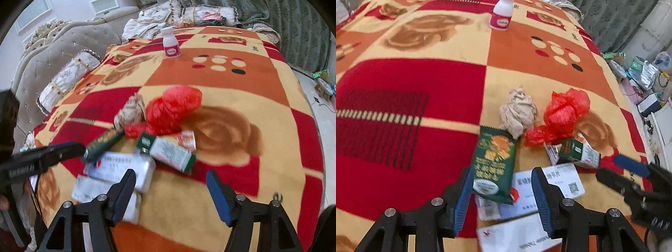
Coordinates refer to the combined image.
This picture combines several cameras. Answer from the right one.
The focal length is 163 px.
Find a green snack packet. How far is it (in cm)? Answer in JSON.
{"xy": [496, 166], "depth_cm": 16.1}
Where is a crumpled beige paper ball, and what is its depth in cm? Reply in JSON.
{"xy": [518, 113], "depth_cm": 19.1}
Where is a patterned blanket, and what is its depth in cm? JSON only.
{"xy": [398, 124], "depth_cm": 17.5}
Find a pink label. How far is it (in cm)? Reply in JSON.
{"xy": [500, 22], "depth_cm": 32.7}
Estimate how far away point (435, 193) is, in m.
0.152
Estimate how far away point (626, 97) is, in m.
1.433
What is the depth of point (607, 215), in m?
0.064
